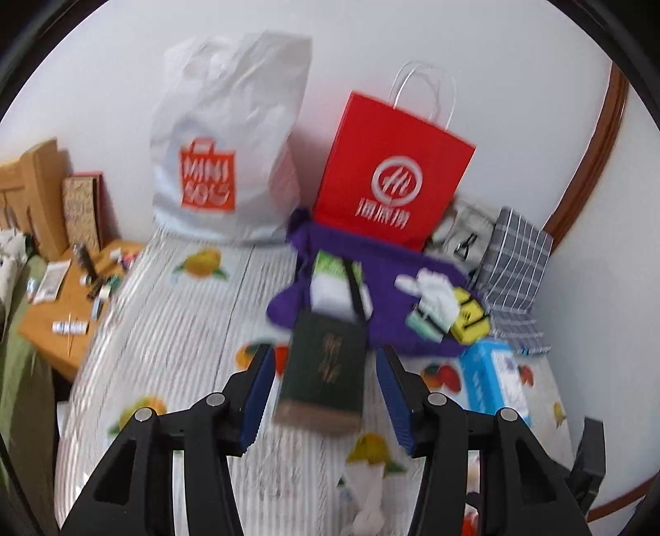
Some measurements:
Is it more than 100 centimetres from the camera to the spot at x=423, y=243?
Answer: No.
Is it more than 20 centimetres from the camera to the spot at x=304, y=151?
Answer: Yes.
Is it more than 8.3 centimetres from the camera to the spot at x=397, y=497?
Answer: Yes.
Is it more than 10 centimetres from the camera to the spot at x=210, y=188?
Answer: Yes.
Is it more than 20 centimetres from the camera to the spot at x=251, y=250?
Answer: Yes.
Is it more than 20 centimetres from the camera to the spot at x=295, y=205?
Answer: Yes.
